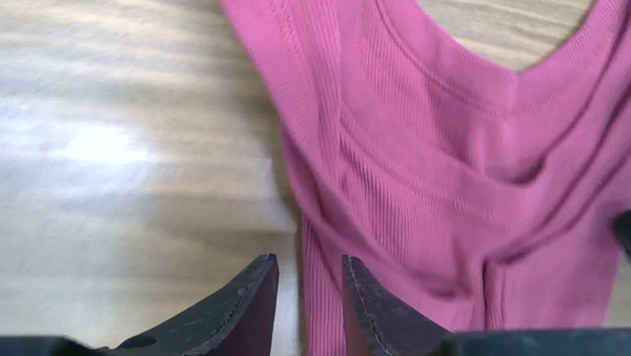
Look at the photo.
hmm, the ribbed cloth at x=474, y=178... left of my hand or right?
right
How far forward along the gripper's axis does the ribbed cloth sit relative to the gripper's fingertips in millimeters?
51 mm
